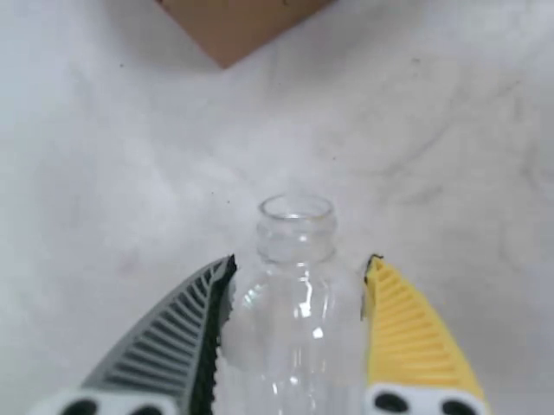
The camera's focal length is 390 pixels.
Question: Need the farther of the surface at (137, 32) and the surface at (232, 277) from the camera.
Answer: surface at (137, 32)

Question: Next, the distance between the surface at (232, 277) and the surface at (60, 196). Report lengths in centimetres.
Answer: 10.3

Question: Who's closer to the camera, the surface at (383, 161) or the surface at (60, 196)?
Answer: surface at (383, 161)

Question: Which one's nearer, the surface at (281, 60) or the surface at (444, 356)?
Answer: surface at (444, 356)

Question: Could you estimate how far the surface at (341, 92) is from the camera, in centimetres?
Answer: 15.6

Question: How far is the surface at (444, 356) to the surface at (383, 161), in centimetres?
Answer: 8.2

